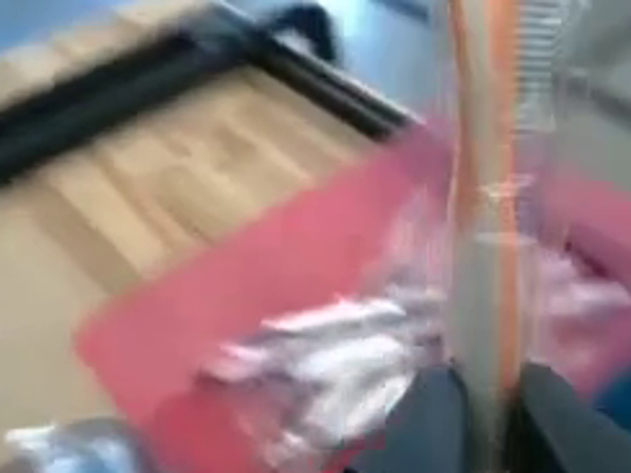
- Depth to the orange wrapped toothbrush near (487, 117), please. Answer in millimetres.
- 107 mm from the camera.
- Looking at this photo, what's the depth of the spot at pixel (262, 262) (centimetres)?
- Approximately 45.6 cm.
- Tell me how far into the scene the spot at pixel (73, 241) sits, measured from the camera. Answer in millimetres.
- I'd estimate 569 mm.
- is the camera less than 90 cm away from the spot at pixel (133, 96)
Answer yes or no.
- Yes
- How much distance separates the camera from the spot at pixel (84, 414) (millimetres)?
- Estimated at 459 mm.
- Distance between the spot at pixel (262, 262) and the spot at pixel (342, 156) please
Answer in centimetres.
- Estimated: 15.5 cm.
